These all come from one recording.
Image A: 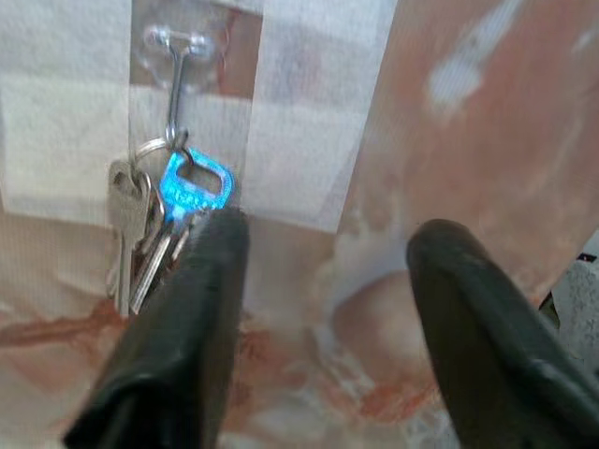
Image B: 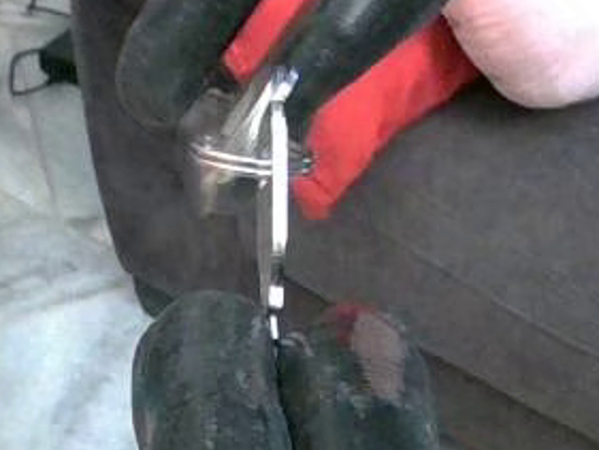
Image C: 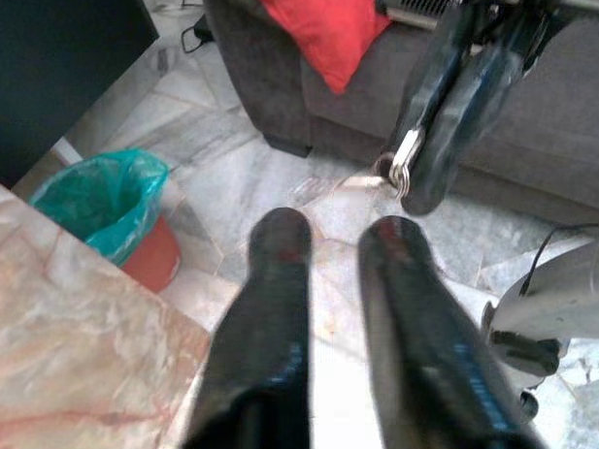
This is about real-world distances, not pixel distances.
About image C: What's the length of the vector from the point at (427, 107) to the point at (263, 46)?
29.7 in
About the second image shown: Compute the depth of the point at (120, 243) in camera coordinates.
40.7 in
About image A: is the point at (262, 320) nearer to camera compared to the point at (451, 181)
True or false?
False
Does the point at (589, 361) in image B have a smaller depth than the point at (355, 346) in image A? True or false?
False
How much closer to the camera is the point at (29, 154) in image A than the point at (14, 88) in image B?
53.3 in
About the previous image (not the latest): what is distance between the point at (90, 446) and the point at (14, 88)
29.2 in
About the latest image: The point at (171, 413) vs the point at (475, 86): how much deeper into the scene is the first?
18.8 in
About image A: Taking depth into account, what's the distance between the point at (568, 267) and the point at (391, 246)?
3.4 in
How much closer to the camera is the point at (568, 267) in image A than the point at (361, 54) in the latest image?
19.2 in
